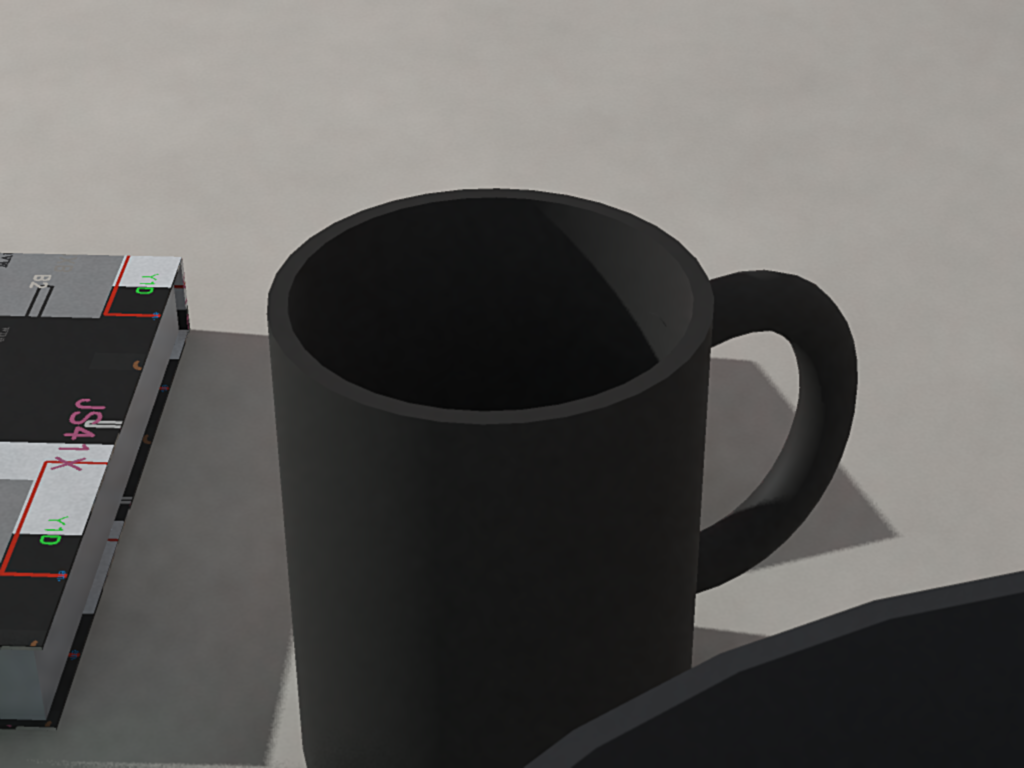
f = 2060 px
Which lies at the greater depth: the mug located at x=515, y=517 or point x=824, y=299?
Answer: point x=824, y=299
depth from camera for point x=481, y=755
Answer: 0.309 metres
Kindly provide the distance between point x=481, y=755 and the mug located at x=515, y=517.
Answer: 0.045 metres
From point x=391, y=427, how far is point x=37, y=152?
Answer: 0.275 metres
